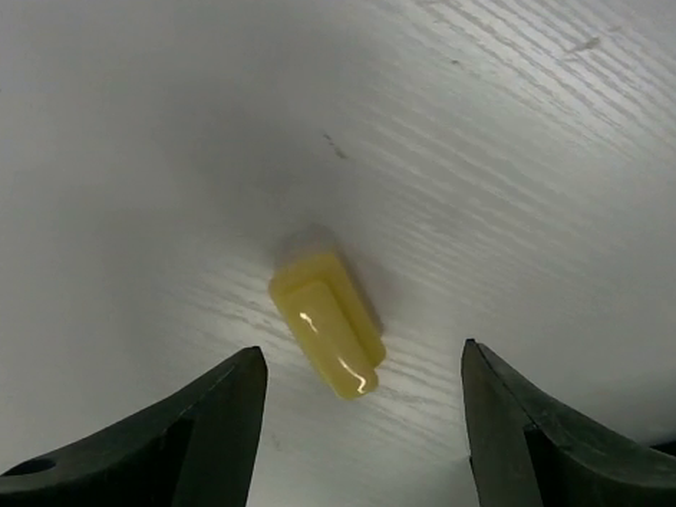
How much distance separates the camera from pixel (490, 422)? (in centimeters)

11.0 centimeters

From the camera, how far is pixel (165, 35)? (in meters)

0.157 meters

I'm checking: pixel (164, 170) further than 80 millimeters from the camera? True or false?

True

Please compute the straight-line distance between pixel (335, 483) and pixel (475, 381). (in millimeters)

106 millimeters

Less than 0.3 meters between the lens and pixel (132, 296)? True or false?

True

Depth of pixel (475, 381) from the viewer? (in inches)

5.0 inches

